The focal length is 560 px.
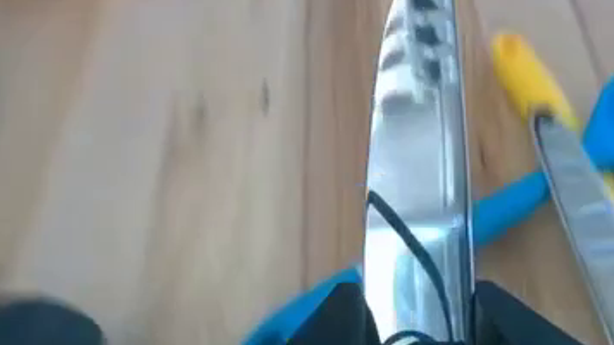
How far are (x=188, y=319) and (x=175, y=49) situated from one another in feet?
0.423

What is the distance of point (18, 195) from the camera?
8.55 inches

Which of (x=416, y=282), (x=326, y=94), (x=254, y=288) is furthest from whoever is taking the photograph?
(x=326, y=94)

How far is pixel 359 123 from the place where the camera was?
22.2 centimetres

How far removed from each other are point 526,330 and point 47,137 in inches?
8.18

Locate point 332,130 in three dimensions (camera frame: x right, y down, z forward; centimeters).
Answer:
(1.0, -1.6, 22.1)

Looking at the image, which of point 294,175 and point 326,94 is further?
point 326,94

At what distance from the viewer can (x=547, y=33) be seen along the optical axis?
243mm

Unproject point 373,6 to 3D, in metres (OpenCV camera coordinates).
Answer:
(0.032, -0.077, 0.264)

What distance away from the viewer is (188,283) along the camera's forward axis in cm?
18.7

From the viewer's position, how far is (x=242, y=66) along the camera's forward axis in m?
0.247

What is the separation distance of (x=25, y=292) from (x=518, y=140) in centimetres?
18.1

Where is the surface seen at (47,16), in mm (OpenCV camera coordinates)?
(-119, -72, 280)

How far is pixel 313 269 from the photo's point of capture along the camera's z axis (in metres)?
0.185

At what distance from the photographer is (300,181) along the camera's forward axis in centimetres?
20.8

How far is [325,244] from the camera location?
7.50 inches

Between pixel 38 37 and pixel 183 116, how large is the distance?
0.090 meters

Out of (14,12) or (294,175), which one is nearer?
(294,175)

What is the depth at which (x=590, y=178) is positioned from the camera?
0.568 feet

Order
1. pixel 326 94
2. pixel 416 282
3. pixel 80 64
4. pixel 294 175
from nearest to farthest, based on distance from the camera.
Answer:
1. pixel 416 282
2. pixel 294 175
3. pixel 326 94
4. pixel 80 64

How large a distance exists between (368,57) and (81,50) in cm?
12.7

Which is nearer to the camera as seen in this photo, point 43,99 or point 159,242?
point 159,242

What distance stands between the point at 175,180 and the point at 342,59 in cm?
8.8
